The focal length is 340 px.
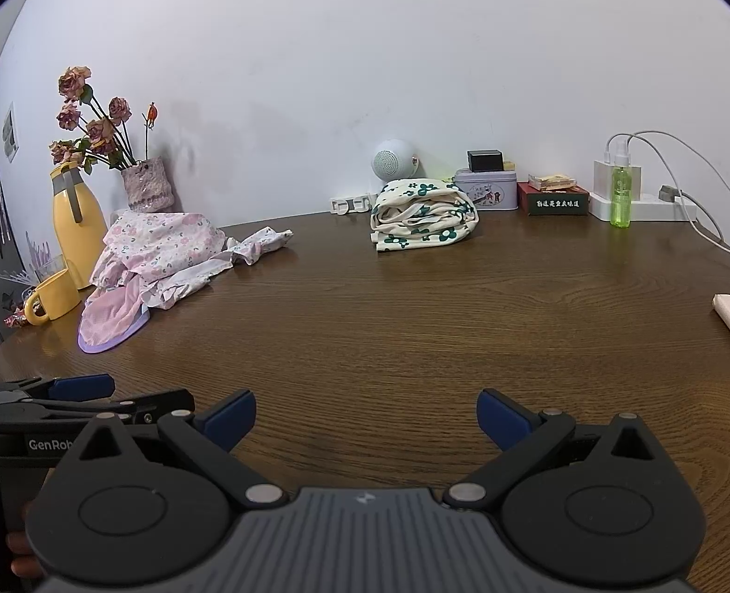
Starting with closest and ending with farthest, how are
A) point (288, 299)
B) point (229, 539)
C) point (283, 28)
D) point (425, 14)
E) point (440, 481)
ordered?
point (229, 539) < point (440, 481) < point (288, 299) < point (425, 14) < point (283, 28)

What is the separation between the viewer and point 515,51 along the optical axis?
17.39 inches

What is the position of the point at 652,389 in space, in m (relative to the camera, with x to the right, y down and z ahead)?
(0.184, 0.057, 0.161)

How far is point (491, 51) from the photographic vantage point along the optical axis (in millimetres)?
456

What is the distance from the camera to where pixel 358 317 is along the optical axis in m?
0.31

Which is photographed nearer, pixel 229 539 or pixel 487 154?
pixel 229 539

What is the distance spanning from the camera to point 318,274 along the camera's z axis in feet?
1.34

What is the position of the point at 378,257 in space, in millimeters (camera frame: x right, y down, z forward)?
(16, -47, 422)

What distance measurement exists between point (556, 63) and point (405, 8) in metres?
0.28

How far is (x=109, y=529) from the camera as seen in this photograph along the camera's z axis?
1.28 inches

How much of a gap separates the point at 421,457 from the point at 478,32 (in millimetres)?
624

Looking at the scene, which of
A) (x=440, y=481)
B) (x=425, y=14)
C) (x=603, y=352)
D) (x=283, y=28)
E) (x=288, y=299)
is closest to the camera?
(x=440, y=481)

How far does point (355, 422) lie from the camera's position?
0.20 metres

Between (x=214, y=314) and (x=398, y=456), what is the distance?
280 millimetres

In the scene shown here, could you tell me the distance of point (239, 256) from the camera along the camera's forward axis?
498 mm

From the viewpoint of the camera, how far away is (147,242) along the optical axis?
466 millimetres

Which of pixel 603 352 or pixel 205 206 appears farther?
pixel 205 206

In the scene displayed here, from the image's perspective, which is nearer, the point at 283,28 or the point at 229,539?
the point at 229,539

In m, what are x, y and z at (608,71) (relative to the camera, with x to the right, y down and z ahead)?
(0.408, -0.383, 0.387)

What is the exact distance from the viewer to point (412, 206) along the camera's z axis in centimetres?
42.5

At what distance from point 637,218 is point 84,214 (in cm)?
108.5

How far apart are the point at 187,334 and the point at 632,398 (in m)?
0.40

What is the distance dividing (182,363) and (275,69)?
2.030ft
